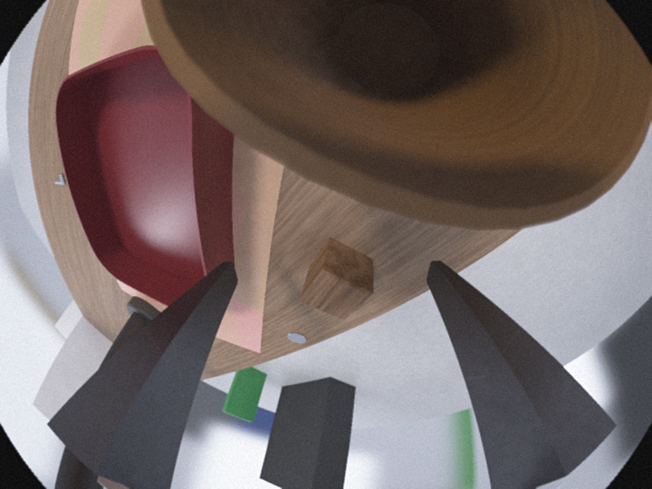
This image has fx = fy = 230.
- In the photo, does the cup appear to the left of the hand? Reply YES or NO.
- NO
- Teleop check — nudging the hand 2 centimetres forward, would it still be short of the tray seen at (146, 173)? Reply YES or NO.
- YES
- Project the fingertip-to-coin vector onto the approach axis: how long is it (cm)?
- roughly 6.3 centimetres
